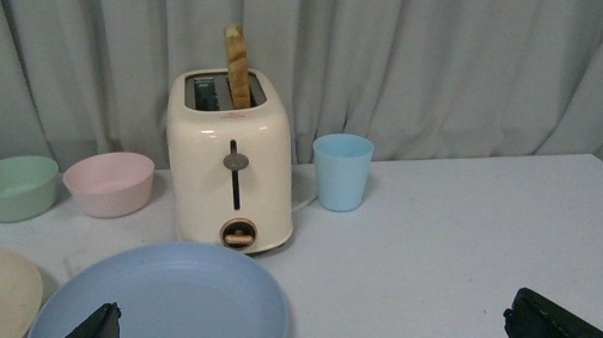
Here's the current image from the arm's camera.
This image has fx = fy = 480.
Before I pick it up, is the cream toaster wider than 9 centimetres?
yes
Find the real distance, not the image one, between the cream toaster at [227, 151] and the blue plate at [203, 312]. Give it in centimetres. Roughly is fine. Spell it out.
sixteen centimetres
